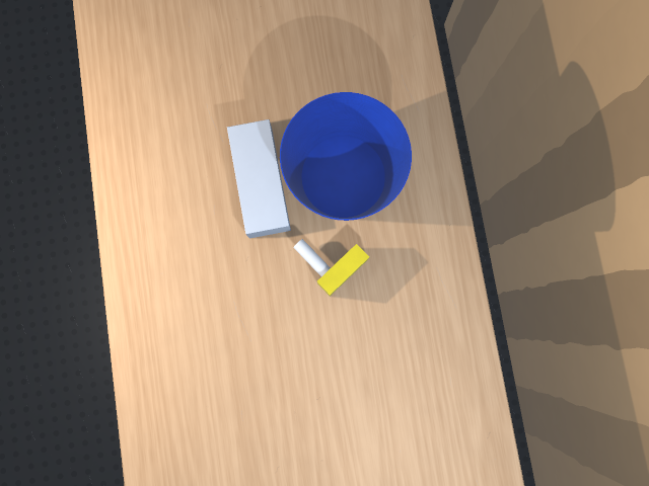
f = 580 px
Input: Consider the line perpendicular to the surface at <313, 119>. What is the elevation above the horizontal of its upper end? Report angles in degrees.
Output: ~11 degrees
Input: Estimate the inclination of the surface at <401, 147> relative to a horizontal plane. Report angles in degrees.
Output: ~80 degrees
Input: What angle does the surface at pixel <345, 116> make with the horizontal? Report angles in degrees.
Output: ~78 degrees
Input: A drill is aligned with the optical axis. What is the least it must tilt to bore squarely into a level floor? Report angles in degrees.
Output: ~8 degrees
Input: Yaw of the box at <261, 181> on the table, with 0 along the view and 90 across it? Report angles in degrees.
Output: ~8 degrees
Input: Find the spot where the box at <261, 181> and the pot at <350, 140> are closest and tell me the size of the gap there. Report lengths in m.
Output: ~0.021 m
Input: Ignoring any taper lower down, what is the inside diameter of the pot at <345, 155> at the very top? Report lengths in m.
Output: ~0.192 m
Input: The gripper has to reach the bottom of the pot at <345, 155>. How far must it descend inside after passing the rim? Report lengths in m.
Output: ~0.130 m
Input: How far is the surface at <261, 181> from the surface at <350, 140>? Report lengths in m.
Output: ~0.175 m
